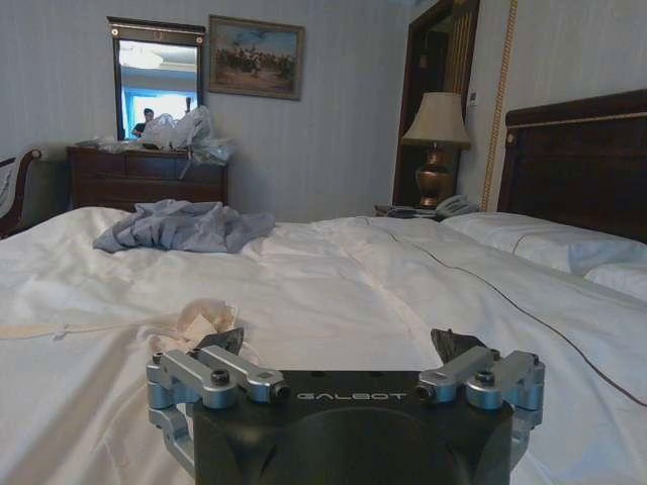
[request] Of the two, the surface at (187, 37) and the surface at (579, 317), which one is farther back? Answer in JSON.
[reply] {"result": "surface at (187, 37)"}
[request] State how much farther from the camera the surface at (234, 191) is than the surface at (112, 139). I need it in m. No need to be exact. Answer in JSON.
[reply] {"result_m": 0.5}
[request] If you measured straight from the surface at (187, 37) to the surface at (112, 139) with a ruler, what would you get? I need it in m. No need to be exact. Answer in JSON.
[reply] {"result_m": 1.1}
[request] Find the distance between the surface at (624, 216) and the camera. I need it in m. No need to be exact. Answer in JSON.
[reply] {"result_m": 1.4}
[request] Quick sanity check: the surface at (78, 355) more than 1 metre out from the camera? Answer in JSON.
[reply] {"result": false}
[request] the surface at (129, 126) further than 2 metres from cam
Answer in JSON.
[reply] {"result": true}
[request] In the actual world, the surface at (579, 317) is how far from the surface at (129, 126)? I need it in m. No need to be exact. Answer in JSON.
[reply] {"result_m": 3.6}
